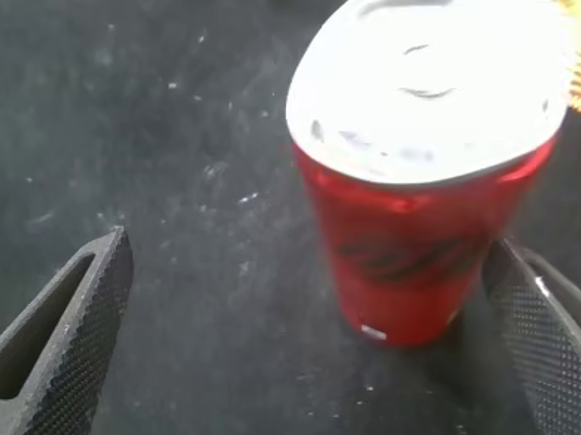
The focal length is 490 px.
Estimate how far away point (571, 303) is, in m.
0.099
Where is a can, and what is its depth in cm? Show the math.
Location: (428, 96)
Edges: (301, 172), (535, 172)
Size in the image = 535 - 301 = 234 px
Real size ≈ 4.7 cm
Depth = focal length · real size / size in the image = 490 · 4.7 / 234 = 9.8 cm
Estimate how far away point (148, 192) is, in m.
0.278
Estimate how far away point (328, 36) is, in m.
0.106
